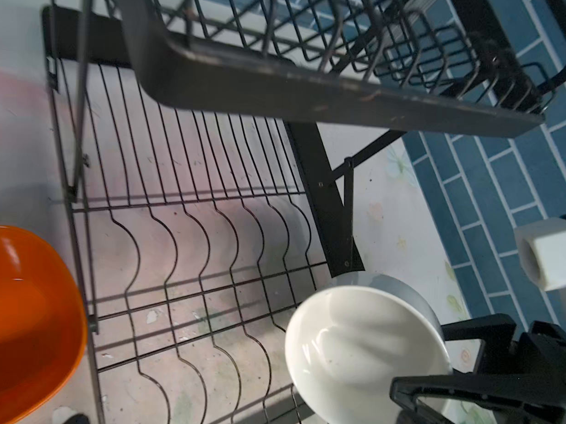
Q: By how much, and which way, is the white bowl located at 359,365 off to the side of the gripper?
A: Right: 95 millimetres.
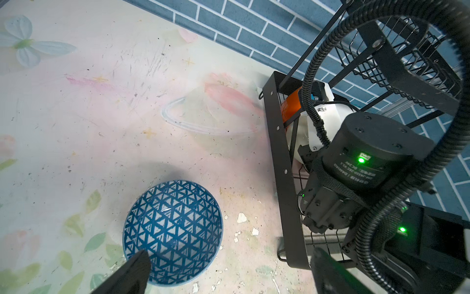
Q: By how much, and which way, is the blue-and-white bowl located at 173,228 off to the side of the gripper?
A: Left: 83 millimetres.
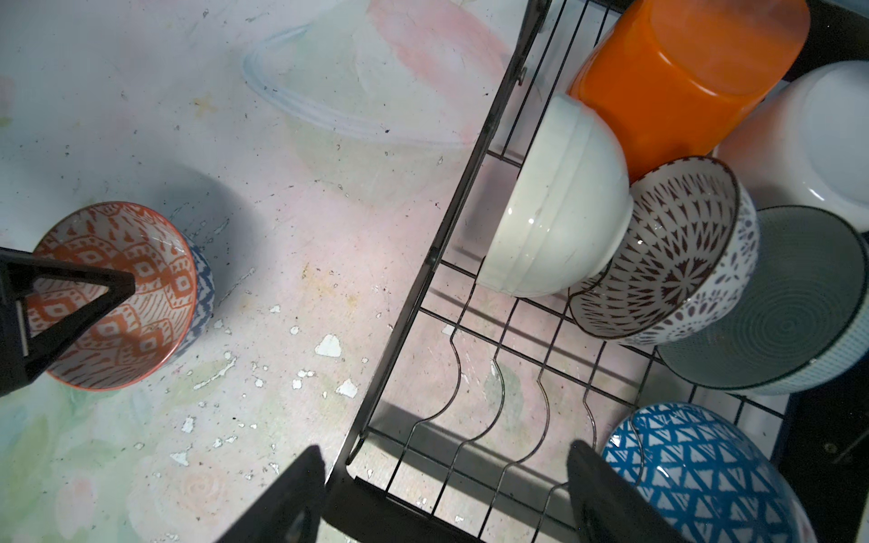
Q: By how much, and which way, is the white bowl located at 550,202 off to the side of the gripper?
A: Right: 53 millimetres.
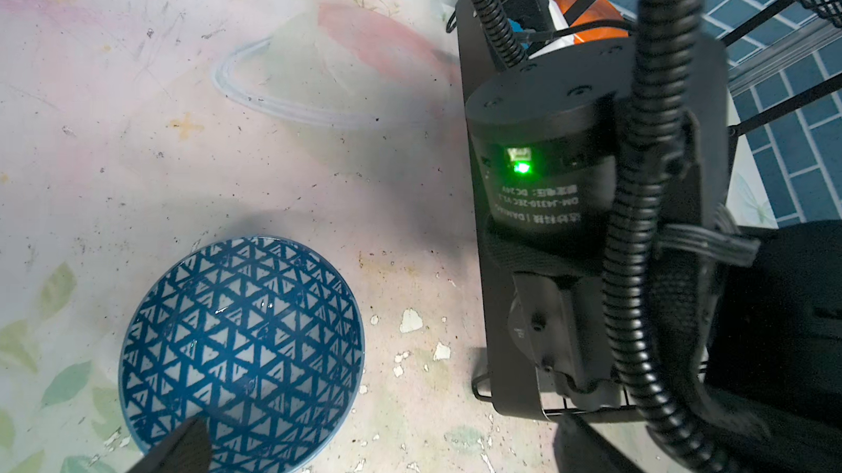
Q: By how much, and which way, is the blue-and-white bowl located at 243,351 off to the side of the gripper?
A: Left: 86 millimetres.
